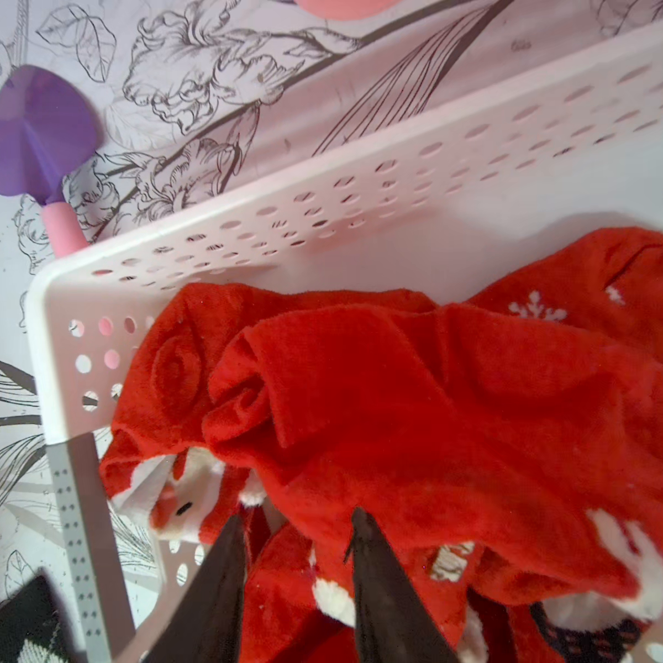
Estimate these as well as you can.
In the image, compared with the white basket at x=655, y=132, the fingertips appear lower.
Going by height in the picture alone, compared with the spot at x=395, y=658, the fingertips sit higher.
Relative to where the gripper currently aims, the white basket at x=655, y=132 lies 15.1 centimeters right and 8.6 centimeters up.
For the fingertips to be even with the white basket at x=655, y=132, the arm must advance 11.4 centimeters.
